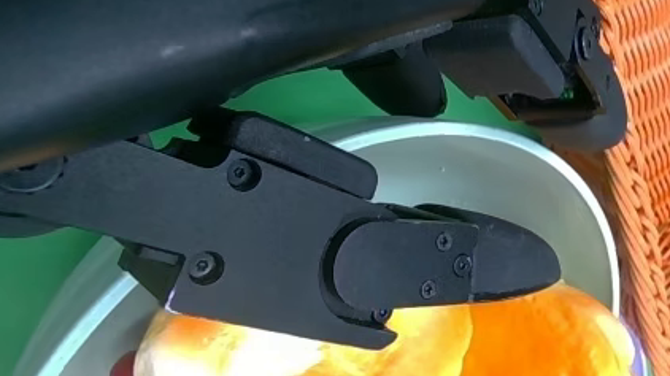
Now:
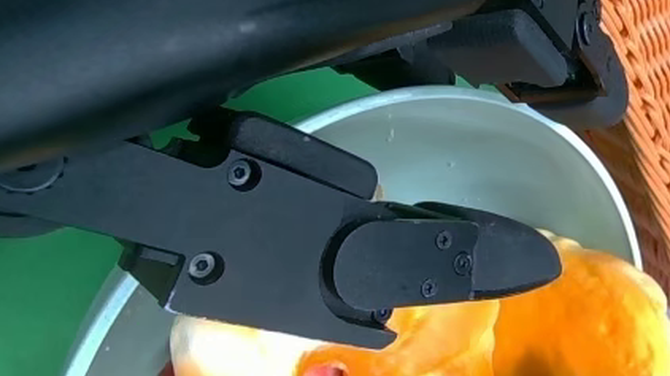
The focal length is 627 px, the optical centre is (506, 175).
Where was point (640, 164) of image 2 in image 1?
[613, 186]
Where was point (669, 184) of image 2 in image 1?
[639, 209]
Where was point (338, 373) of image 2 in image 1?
out of view
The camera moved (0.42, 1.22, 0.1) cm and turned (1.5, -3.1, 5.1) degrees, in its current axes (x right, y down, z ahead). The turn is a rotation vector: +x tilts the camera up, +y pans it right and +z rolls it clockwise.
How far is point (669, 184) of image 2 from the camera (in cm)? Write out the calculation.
In image 1: (639, 209)
Lens distortion: small
With the camera's turn undone = (639, 209) rotated by (-1.5, 3.1, -5.1) degrees = (678, 212)
Disparity in y = 212 - 184 = 28 px
Pixels from centre = 212 - 175 = 37 px
Depth = (focal length × move down - pixels from centre × move ahead) / disparity = (627 × 1.22 - 37 × 0.1) / 28 = (764.94 - 3.7) / 28 = 761.24 / 28 = 27.2 cm
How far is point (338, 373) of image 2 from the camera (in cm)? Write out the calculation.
In image 1: out of view, so can't triangulate
Depth by eye ≈ 14.9 cm
